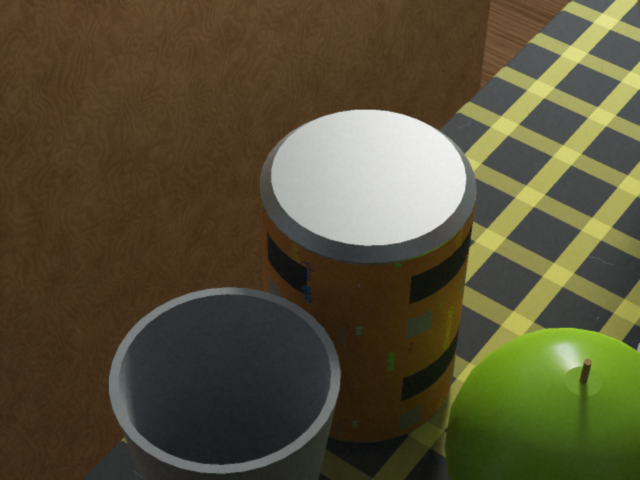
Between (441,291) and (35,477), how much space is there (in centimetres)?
44.1

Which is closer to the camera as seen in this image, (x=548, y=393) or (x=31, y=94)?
(x=548, y=393)

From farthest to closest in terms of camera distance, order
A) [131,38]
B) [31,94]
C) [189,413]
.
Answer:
[131,38] → [31,94] → [189,413]

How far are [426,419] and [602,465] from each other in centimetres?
10.2

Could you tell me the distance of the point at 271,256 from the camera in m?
0.441

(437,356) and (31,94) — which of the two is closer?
(437,356)

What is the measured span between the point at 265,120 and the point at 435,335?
0.401m

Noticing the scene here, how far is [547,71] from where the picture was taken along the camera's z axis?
2.115 feet

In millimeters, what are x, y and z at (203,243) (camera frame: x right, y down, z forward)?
(-76, 2, 839)

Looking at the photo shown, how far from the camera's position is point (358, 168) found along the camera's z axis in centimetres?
43.7

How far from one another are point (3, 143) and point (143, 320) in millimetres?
244

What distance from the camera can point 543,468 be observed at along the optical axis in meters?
0.406

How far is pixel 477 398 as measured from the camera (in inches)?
16.82

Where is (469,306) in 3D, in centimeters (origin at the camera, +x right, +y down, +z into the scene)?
(6.3, 2.8, 53.9)

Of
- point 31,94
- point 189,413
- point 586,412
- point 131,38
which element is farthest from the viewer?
point 131,38

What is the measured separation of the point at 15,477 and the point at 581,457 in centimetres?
46.7

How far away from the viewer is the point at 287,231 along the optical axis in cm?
42.2

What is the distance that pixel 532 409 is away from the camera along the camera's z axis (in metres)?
0.412

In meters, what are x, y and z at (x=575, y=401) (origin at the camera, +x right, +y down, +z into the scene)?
(0.082, 0.052, 0.411)

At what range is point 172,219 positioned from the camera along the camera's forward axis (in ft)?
2.605

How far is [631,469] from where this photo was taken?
405 mm

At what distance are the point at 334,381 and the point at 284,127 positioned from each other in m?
0.472

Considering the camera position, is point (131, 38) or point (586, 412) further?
point (131, 38)
